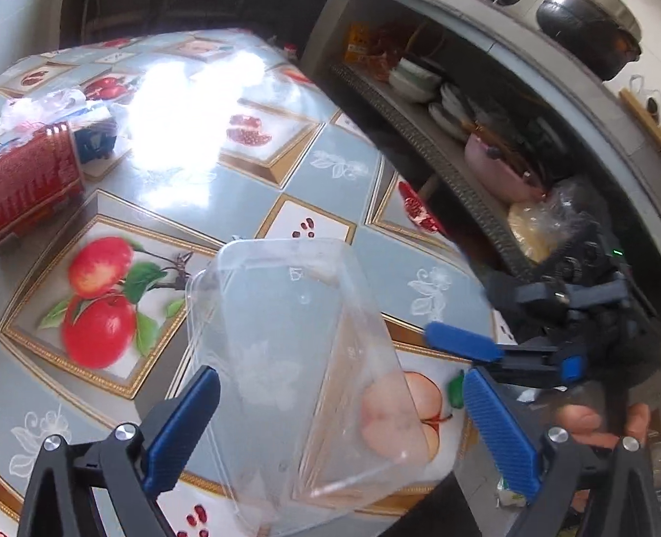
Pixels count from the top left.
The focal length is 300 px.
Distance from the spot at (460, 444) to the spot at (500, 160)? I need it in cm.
Roughly 65.2 cm.

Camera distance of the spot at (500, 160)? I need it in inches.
Roughly 23.6 in.

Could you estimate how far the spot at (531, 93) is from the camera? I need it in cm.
Roughly 70.2 cm.

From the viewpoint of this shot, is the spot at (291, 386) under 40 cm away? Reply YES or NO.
YES.

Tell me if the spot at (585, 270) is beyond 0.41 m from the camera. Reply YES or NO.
NO.

